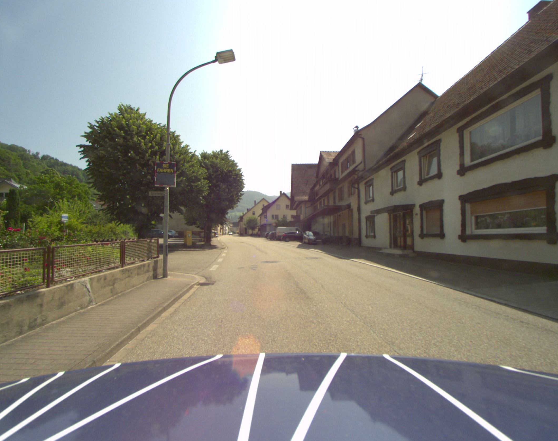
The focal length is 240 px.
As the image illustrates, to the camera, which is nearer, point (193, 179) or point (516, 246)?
point (516, 246)

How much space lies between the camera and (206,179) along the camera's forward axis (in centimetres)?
2174

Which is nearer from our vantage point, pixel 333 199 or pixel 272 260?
pixel 272 260

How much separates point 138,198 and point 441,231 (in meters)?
16.8

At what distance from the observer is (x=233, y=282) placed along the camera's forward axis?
25.3 feet

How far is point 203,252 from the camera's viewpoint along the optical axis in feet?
60.1

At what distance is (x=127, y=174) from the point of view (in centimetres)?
1466

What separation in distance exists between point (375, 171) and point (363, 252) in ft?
17.9

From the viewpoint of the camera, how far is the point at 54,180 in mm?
42824

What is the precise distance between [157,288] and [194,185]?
11974mm

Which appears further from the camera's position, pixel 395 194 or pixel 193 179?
pixel 193 179

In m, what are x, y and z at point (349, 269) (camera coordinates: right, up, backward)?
(3.00, -2.12, -10.58)

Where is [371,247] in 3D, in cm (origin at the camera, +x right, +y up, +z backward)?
(680, -207, -1852)

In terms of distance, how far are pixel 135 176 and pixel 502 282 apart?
18.4 metres

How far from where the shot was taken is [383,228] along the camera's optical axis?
16503 mm

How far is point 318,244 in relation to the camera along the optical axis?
27660 millimetres

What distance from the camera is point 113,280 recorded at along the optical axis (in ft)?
16.8

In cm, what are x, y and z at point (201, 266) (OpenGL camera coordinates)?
(-385, -223, -1141)

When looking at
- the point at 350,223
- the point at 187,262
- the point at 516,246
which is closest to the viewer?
the point at 516,246

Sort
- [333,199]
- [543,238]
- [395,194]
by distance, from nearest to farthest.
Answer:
[543,238] < [395,194] < [333,199]

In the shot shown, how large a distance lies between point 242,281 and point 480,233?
8698mm

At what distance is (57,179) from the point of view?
4340cm

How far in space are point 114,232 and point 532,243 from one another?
106ft
